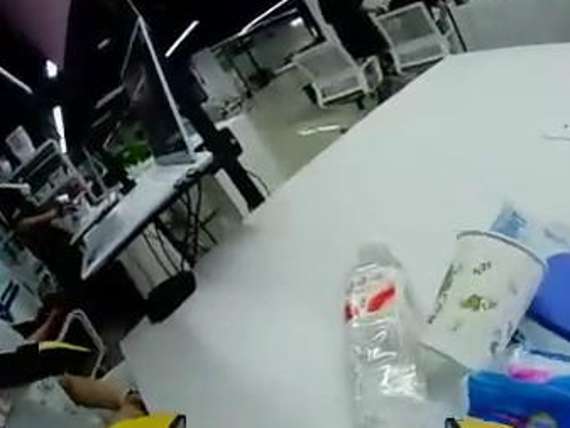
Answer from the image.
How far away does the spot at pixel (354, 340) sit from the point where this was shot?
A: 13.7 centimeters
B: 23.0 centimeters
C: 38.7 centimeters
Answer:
B
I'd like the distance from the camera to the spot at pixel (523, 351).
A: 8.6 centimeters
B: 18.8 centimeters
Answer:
B
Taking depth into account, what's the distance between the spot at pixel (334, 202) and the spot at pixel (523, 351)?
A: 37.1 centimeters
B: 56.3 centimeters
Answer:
A
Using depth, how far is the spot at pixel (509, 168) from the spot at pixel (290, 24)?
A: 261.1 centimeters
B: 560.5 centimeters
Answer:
B
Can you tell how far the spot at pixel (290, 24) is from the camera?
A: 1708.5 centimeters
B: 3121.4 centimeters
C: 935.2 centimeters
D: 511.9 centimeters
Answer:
D
